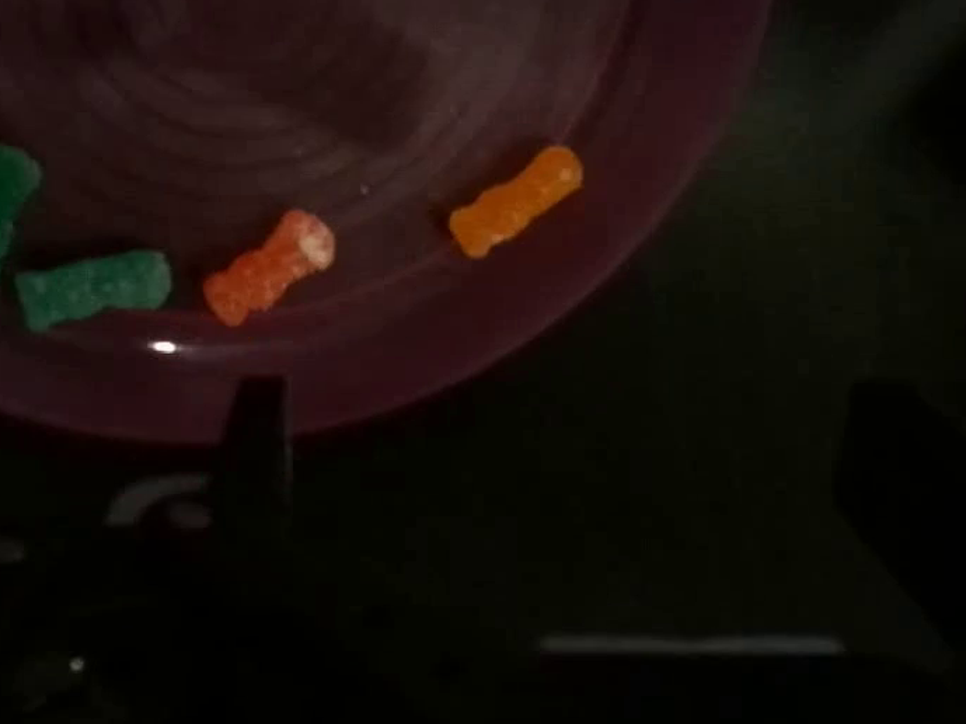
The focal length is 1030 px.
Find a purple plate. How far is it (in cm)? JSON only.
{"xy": [698, 122], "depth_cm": 20.9}
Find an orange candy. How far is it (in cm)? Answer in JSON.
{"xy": [515, 199], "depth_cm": 21.1}
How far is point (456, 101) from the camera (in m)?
0.204
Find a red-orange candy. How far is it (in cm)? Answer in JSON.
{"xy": [269, 267], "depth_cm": 20.9}
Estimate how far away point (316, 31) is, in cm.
18.9
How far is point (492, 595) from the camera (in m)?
0.307
